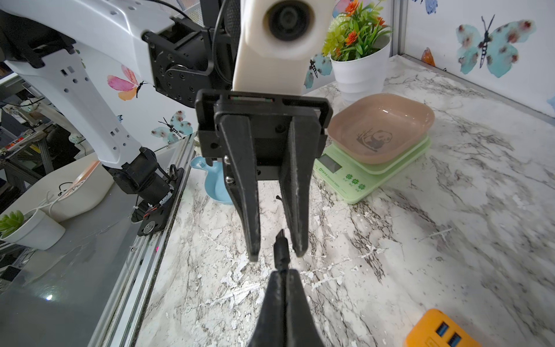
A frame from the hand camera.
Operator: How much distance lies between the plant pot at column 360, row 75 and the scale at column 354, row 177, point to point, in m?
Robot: Roughly 0.227 meters
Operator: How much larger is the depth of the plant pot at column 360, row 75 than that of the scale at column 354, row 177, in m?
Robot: Roughly 0.090 meters
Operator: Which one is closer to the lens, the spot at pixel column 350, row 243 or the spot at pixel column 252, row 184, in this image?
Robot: The spot at pixel column 252, row 184
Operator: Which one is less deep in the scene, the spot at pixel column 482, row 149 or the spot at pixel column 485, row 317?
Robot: The spot at pixel column 485, row 317
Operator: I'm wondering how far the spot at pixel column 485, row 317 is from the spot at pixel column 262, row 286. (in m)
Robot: Roughly 0.250 meters
